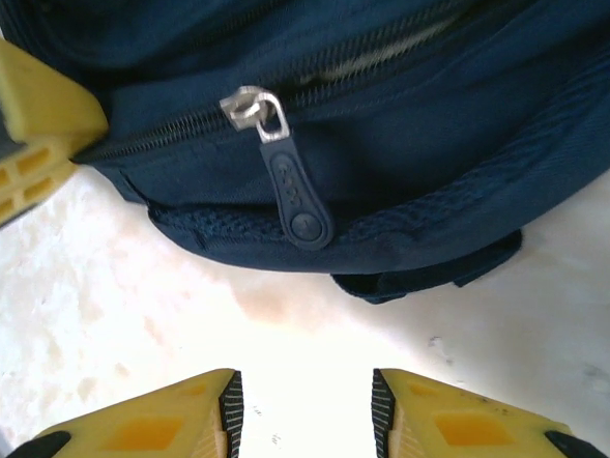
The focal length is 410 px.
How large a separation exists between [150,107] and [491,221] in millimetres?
109

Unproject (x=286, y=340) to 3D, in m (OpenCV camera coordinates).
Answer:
(-0.008, 0.049, 0.178)

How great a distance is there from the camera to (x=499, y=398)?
14.2 centimetres

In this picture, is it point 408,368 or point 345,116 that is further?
point 408,368

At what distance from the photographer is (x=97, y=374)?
222 millimetres

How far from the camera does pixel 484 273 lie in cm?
14.6

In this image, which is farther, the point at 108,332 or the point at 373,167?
the point at 108,332

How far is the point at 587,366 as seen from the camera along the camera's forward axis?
5.24 inches

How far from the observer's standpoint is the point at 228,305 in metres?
0.19

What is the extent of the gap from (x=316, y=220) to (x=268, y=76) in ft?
0.13

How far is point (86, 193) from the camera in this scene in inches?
9.79

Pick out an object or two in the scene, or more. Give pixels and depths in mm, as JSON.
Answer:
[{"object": "bag", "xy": [409, 107], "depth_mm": 111}]

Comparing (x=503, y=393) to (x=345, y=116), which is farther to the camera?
(x=503, y=393)

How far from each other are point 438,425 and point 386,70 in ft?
0.26

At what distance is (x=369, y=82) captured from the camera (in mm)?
103

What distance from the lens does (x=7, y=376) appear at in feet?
0.83

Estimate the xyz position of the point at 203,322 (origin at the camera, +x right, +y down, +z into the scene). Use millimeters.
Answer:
(-50, 46, 198)

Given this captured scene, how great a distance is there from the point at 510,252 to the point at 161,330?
0.546 ft
